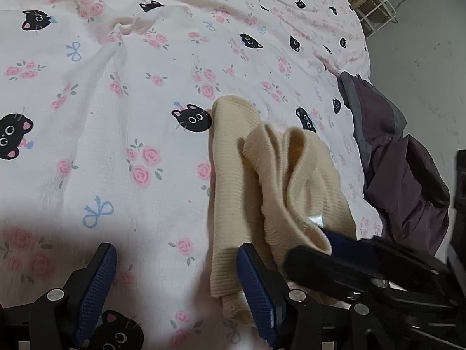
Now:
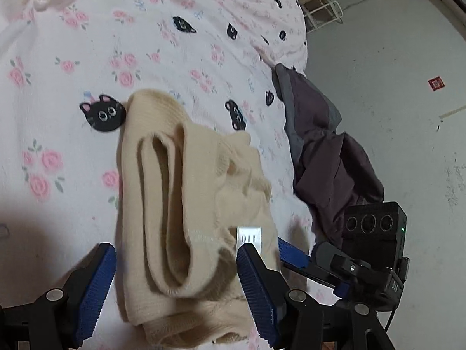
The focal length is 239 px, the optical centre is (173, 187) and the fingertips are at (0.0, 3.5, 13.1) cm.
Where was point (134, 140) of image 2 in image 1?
[223, 139]
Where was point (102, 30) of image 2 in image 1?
[181, 50]
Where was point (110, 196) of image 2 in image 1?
[203, 185]
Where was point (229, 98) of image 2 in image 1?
[299, 106]
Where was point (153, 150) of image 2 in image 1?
[238, 148]
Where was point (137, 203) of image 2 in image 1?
[227, 191]
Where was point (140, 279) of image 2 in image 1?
[226, 255]
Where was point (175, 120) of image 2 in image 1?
[255, 123]
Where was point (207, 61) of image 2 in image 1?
[275, 73]
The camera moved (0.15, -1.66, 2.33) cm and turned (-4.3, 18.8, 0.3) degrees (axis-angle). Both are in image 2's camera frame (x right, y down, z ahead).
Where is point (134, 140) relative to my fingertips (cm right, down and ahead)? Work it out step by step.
In image 1: (223, 139)
Lens distortion: small
Corrected for the turn = (223, 139) rotated by (4.3, -18.8, -0.3) degrees = (144, 121)
Disparity in y = 121 - 140 = -19 px
Pixels from centre = 121 - 187 = -66 px
Depth = (focal length · move down - pixels from centre · move ahead) / disparity = (239 · (-1.66) - (-66) · 2.33) / (-19) = (-396.74 - (-153.78)) / (-19) = -242.96 / (-19) = 12.8 cm
Right of the camera = (x - centre x) · depth / focal length = (134 - 173) · 12.8 / 239 = -2.1 cm
Down from the camera = (y - centre y) · depth / focal length = (140 - 187) · 12.8 / 239 = -2.5 cm
From the fingertips = (right, down, depth) - fingertips = (-2.1, -2.5, 12.8) - (0.0, 3.5, 13.1) = (-2.1, -6.0, -0.3) cm
Between the fingers? no
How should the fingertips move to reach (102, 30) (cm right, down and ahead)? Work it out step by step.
In image 1: (181, 50)
Lens distortion: too large to triangulate
Depth by eye ≈ 14.8 cm
Right of the camera ≈ -5.4 cm
Down from the camera ≈ -12.0 cm
From the fingertips = (right, down, depth) - fingertips = (-5.4, -12.0, 14.8) - (0.0, 3.5, 13.1) = (-5.4, -15.5, 1.7) cm
Between the fingers? no
